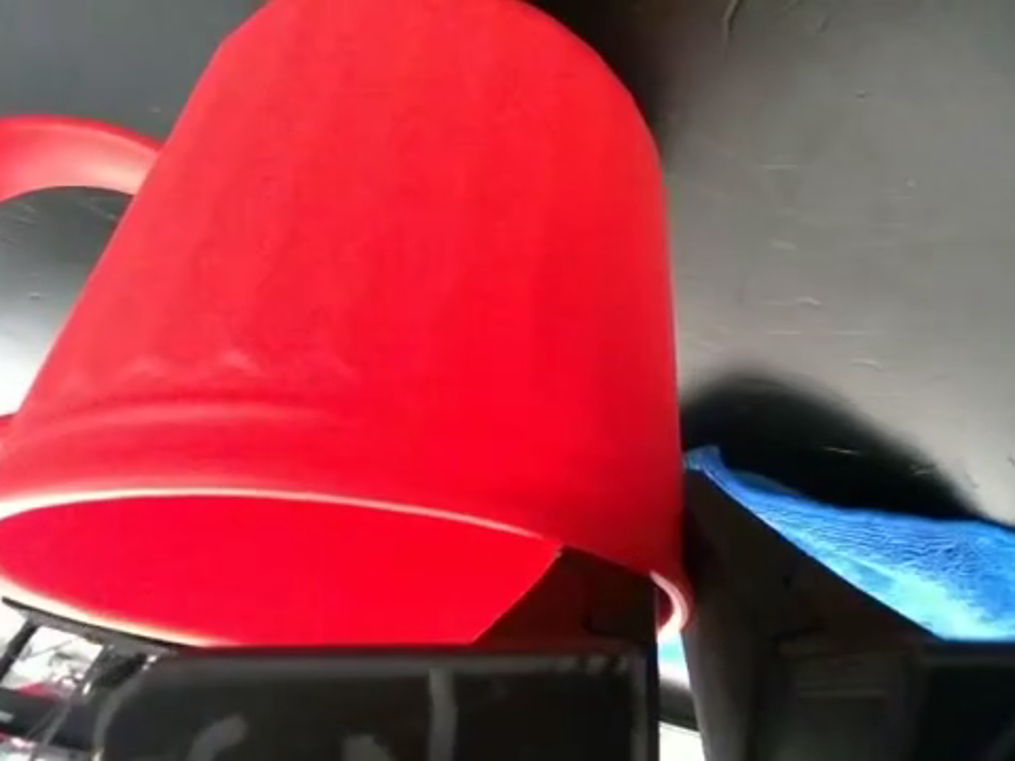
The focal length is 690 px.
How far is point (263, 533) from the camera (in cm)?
11.2
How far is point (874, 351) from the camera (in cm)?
17.1
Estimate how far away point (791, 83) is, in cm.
12.1
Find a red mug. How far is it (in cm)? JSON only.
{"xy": [347, 415], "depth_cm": 6.1}
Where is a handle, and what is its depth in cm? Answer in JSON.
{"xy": [89, 161], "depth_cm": 12.2}
